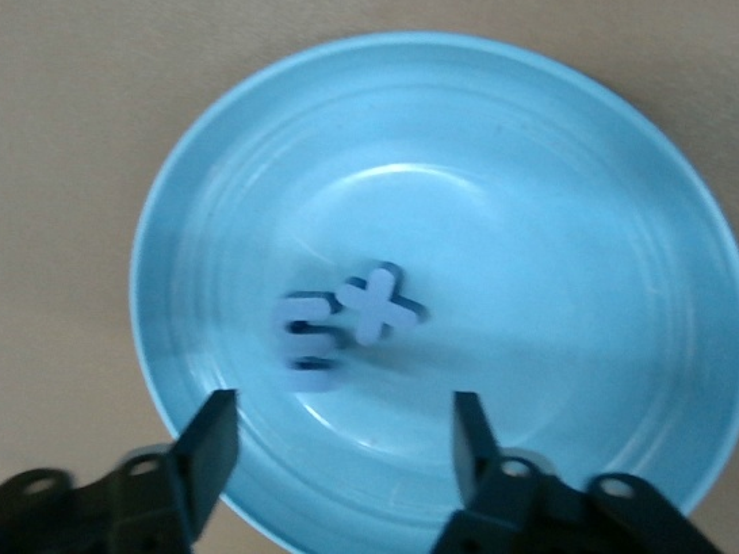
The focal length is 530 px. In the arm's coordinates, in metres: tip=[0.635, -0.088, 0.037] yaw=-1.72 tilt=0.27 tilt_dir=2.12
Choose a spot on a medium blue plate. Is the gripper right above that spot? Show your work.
Medium blue plate: at (569, 256)
Spot straight below the gripper: (368, 375)
Gap right in the image ~ 0.068 m
Gap up in the image ~ 0.051 m
Image right, in the arm's axes = (cos(yaw), sin(yaw)) = (cos(-1.72), sin(-1.72)) = (-0.149, -0.989)
Image up, in the arm's axes = (-sin(yaw), cos(yaw)) = (0.989, -0.149)
Move = gap right * image right + gap up * image up = 0.068 * (-0.149, -0.989) + 0.051 * (0.989, -0.149) = (0.040, -0.075) m
Goal = tip + move = (0.635, -0.088) + (0.040, -0.075) = (0.675, -0.163) m
Distance to move = sqrt(0.040**2 + (-0.075)**2) = 0.085 m
Lined up (within 0.02 m)? 0.085 >= 0.02, so no
